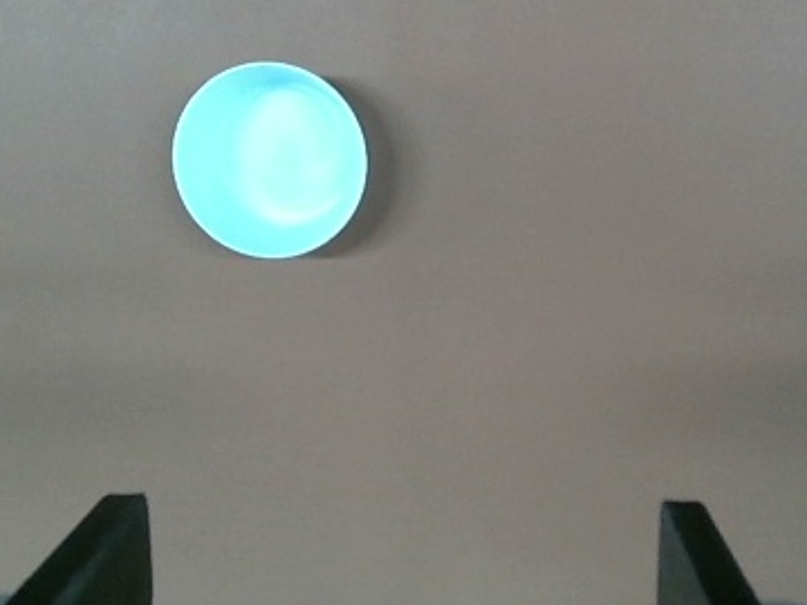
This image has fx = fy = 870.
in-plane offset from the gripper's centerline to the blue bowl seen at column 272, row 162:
11.3 cm to the left, 4.1 cm up
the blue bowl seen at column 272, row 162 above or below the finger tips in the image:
above
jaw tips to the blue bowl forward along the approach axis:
40.9 cm
